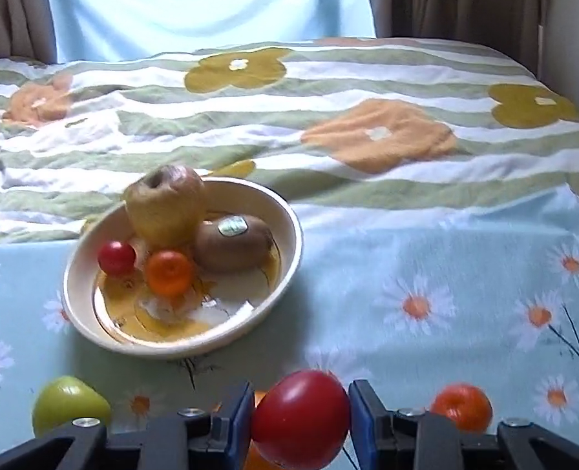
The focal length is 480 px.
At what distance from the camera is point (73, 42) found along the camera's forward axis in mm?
1569

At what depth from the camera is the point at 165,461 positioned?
7.6cm

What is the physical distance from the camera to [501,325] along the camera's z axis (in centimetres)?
33.1

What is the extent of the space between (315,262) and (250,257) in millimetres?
58

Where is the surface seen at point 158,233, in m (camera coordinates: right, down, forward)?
(-0.108, -0.002, 0.388)

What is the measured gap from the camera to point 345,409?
12.6 centimetres

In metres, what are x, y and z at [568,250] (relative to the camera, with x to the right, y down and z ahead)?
(0.251, 0.010, 0.382)

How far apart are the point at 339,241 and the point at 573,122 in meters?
0.729

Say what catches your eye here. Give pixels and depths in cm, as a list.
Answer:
- cream oval ceramic bowl [284, 248]: 38.6 cm
- light blue daisy-print cloth [453, 266]: 38.0 cm
- smooth red tomato [301, 421]: 12.0 cm
- green apple [68, 403]: 25.9 cm
- small orange mandarin [170, 270]: 35.8 cm
- green sticker [234, 225]: 37.6 cm

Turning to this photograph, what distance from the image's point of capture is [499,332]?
32.7cm

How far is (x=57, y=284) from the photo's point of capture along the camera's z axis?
408 millimetres

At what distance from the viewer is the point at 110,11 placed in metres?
1.501

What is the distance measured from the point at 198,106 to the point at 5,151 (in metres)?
0.499

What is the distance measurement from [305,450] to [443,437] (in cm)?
4.8

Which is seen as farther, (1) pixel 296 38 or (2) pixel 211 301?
(1) pixel 296 38

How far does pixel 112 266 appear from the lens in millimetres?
387

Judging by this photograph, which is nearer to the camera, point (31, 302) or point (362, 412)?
point (362, 412)

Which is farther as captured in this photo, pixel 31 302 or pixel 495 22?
pixel 495 22
